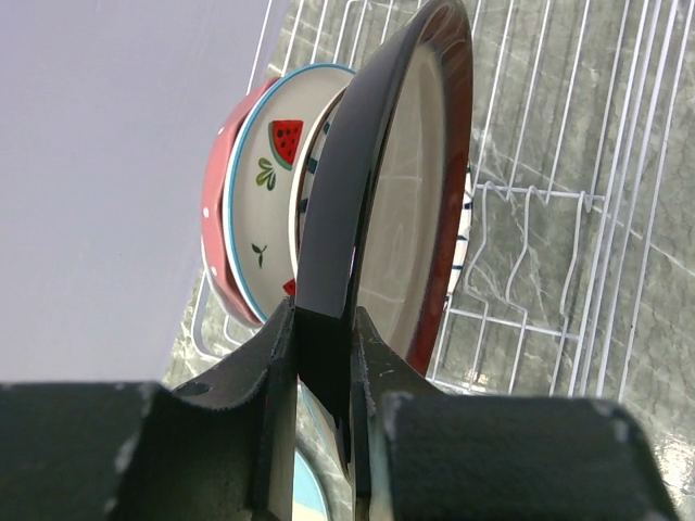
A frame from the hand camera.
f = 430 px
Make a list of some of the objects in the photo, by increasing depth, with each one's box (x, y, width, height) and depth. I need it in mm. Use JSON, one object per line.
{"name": "watermelon print plate", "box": [288, 89, 56, 187], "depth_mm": 240}
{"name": "watermelon print plate", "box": [223, 64, 131, 258], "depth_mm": 270}
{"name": "watermelon print plate", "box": [201, 77, 77, 250], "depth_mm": 279}
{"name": "white wire dish rack", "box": [269, 0, 426, 439], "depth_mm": 348}

